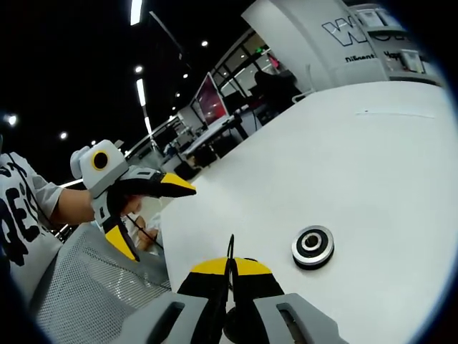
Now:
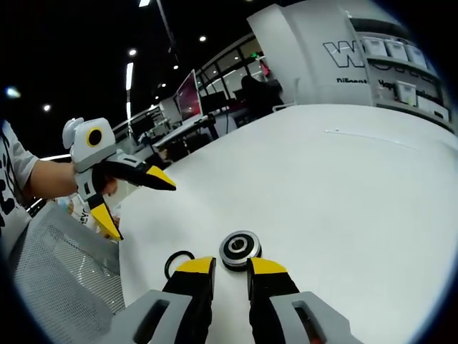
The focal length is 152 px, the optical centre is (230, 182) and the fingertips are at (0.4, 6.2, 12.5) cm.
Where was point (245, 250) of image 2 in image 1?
[319, 247]
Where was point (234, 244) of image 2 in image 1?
[307, 240]
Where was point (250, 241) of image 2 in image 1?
[323, 236]
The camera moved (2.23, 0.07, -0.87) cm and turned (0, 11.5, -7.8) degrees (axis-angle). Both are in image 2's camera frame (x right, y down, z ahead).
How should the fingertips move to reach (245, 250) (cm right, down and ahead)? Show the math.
In image 1: (319, 247)
Lens distortion: too large to triangulate
Estimated depth: about 13.1 cm
Right of the camera: about 1.3 cm
Down from the camera: about 6.3 cm
Offset = (right, down, depth) - fingertips = (1.3, 6.3, 13.1) - (0.4, 6.2, 12.5) = (0.9, 0.1, 0.6) cm
Between the fingers? maybe
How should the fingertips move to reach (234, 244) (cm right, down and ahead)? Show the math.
In image 1: (307, 240)
Lens distortion: too large to triangulate
Estimated depth: about 14.2 cm
Right of the camera: about 0.4 cm
Down from the camera: about 6.1 cm
Offset = (right, down, depth) - fingertips = (0.4, 6.1, 14.2) - (0.4, 6.2, 12.5) = (0.0, -0.1, 1.7) cm
Between the fingers? no
